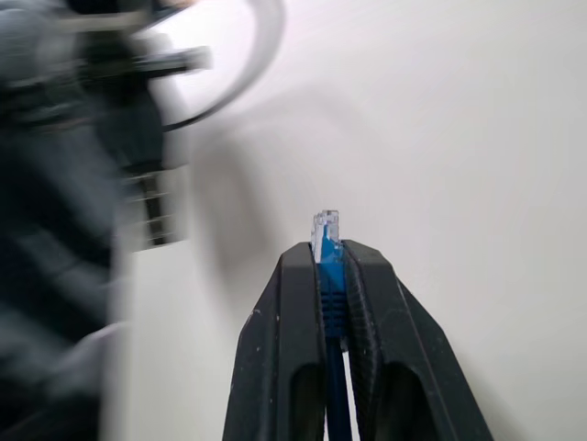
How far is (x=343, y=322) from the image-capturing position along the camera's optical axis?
0.080 m

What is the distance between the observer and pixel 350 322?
7.6 centimetres

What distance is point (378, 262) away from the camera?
7.8 centimetres

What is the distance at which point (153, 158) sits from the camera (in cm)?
16.5

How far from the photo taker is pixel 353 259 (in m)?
0.081

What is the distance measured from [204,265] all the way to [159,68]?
0.123 metres

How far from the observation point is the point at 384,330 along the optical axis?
0.063 metres

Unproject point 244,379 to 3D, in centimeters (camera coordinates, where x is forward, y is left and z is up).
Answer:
(5.9, 0.8, -2.6)

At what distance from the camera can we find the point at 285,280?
0.237 feet

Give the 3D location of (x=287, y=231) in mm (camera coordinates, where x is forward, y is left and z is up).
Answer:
(234, 2, -8)

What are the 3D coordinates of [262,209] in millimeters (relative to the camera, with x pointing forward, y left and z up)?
(253, 19, 8)

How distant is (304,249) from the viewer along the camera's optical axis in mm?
86

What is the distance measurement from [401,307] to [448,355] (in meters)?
0.011

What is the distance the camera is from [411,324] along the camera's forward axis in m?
0.064

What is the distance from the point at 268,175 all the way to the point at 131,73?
0.116 metres
